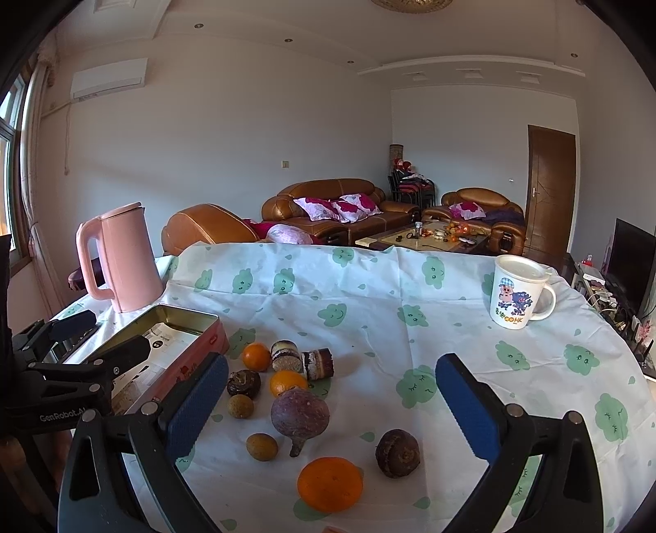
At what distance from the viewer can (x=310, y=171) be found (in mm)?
3129

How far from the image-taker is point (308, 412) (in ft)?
0.601

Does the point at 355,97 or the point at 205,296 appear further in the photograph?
the point at 355,97

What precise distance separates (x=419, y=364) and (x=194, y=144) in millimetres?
2714

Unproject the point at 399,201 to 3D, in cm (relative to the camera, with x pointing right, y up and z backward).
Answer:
(115.6, 137.8, -403.2)

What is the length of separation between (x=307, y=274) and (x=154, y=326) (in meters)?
0.301

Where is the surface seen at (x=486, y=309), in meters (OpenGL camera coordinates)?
(0.276, -0.048, -0.384)

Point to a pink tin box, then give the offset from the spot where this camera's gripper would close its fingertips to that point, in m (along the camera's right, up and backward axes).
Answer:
(172, 349), offset (-0.237, -0.063, -0.182)

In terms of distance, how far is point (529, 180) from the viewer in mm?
2841

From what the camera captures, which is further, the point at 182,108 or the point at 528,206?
the point at 528,206

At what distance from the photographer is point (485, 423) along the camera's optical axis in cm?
6.1

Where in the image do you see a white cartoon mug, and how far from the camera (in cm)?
(519, 293), 29.4 cm

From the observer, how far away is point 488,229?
100.38 inches

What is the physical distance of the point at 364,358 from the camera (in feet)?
0.974

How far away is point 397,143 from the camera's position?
4.166 meters

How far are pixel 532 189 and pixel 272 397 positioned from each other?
4498mm

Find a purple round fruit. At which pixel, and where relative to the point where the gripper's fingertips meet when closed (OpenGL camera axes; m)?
(299, 414), offset (-0.026, -0.069, -0.051)

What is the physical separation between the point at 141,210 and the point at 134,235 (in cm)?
6.0

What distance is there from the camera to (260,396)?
0.245 metres

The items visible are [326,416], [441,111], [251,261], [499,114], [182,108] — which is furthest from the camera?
[441,111]
